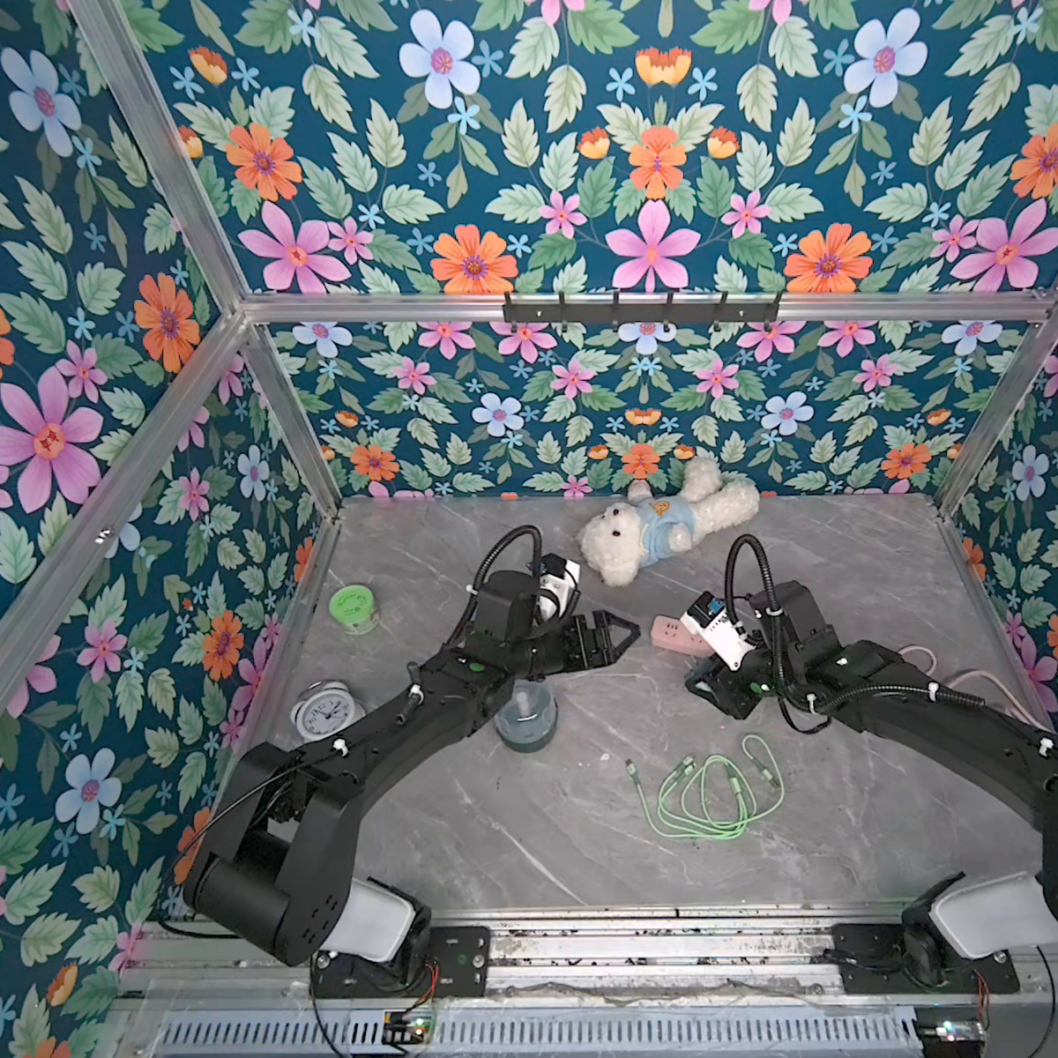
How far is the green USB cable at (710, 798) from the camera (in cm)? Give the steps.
Edges: (703, 758), (718, 839)
Physical size ≈ 10.5 cm
Apparent size = √((718 - 703)² + (839 - 758)²) = 82 px
Focal length ≈ 650 px
Depth = focal length × physical size / apparent size = 650 × 10.5 / 82 = 83.2 cm
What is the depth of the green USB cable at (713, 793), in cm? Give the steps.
Edges: (640, 807), (786, 779)
Physical size ≈ 20.0 cm
Apparent size = √((786 - 640)² + (807 - 779)²) = 149 px
Depth = focal length × physical size / apparent size = 650 × 20.0 / 149 = 87.2 cm
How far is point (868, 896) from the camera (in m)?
0.804
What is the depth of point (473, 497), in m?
1.269
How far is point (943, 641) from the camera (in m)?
1.034
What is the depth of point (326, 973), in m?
0.744
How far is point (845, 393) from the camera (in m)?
1.093
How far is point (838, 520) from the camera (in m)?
1.202
